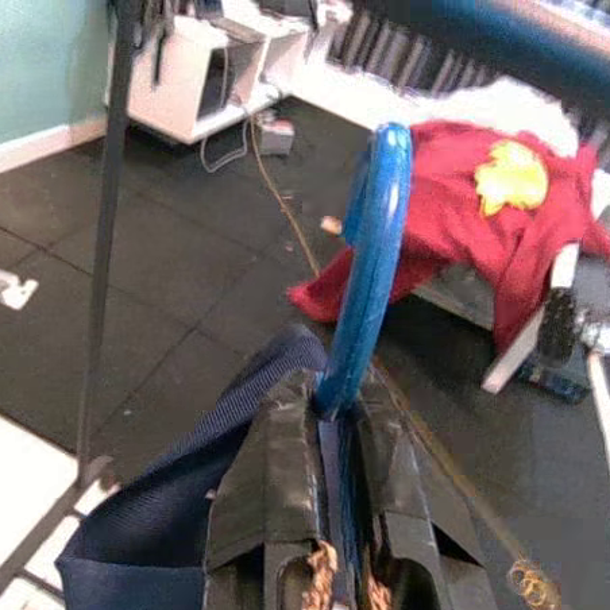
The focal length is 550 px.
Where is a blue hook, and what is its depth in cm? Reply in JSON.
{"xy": [377, 208], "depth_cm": 7.2}
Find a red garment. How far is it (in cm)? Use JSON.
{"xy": [512, 246], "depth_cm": 121.3}
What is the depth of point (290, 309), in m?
1.513
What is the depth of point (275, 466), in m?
0.072
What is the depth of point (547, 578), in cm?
110.4
